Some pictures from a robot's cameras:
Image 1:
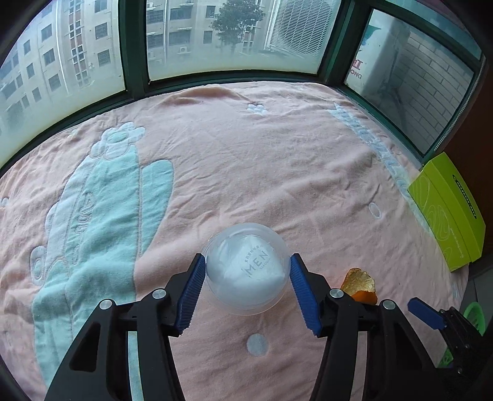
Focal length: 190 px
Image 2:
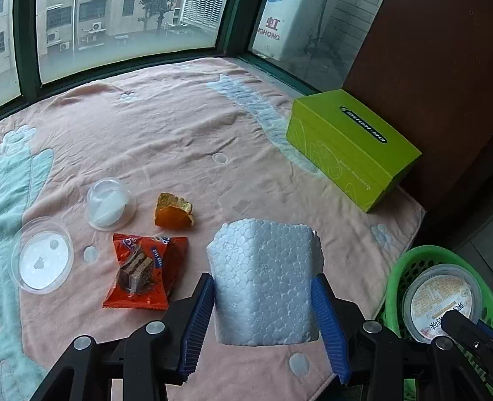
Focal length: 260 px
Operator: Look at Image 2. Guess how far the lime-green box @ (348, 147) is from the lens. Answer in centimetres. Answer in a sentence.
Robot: The estimated depth of the lime-green box @ (348, 147) from the camera is 35.9cm.
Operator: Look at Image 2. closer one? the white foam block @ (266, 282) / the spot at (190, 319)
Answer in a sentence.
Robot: Comparing how far the white foam block @ (266, 282) and the spot at (190, 319) are from the camera, the nearer is the spot at (190, 319).
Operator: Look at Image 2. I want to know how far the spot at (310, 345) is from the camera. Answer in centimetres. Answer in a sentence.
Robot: The photo places the spot at (310, 345) at a depth of 22.9cm.
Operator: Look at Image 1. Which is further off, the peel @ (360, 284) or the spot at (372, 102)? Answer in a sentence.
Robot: For the peel @ (360, 284) versus the spot at (372, 102), the deeper object is the spot at (372, 102).
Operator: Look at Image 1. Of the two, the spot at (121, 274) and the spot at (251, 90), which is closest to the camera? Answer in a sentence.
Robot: For the spot at (121, 274) versus the spot at (251, 90), closer to the camera is the spot at (121, 274).
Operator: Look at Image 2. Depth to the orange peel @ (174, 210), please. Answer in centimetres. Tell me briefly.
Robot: The depth of the orange peel @ (174, 210) is 28.2cm.
